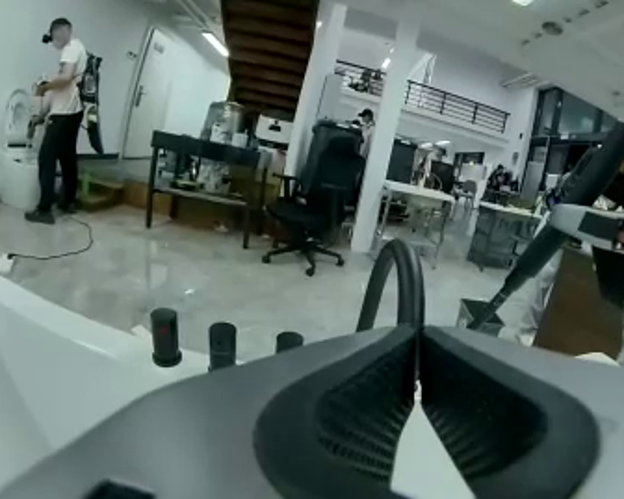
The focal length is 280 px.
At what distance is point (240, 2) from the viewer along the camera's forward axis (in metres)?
2.892

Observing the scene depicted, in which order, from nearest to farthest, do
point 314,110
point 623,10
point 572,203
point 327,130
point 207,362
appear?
point 572,203
point 207,362
point 623,10
point 327,130
point 314,110

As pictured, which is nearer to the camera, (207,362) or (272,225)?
(207,362)

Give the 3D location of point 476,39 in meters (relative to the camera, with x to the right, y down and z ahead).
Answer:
(1.759, -2.438, 2.275)

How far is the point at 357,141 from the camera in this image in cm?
249.6

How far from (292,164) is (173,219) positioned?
1.412 m

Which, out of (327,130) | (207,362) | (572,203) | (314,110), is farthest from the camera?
(314,110)

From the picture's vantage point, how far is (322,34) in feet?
9.007

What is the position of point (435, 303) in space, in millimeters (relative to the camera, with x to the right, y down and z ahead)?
(947, 462, 2111)

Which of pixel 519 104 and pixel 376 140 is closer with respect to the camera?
pixel 376 140

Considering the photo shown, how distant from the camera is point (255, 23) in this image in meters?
3.177

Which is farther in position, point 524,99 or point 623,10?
point 524,99

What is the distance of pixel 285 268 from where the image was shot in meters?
2.448

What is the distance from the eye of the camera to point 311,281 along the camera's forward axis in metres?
2.281

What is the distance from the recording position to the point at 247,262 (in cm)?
245.0

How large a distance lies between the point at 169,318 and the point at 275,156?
3130 millimetres

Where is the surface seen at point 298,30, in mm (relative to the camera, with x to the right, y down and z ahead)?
(-384, -2839, 3151)

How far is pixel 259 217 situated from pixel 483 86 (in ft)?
17.215

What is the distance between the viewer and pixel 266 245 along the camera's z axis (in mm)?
2853

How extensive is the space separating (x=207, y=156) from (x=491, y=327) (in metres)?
2.533

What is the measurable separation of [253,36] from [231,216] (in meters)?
2.559

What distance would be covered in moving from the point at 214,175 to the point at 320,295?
67.92 inches

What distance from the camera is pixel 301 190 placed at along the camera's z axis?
131.95 inches
